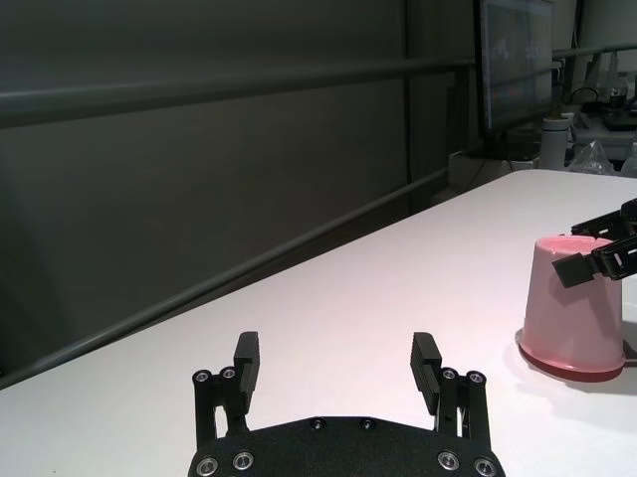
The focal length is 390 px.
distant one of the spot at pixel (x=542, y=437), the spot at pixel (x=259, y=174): The spot at pixel (x=259, y=174).
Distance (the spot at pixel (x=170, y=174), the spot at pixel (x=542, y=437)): 799mm.
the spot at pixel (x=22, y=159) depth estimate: 652mm.
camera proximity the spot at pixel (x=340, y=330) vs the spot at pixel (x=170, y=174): The spot at pixel (x=340, y=330).
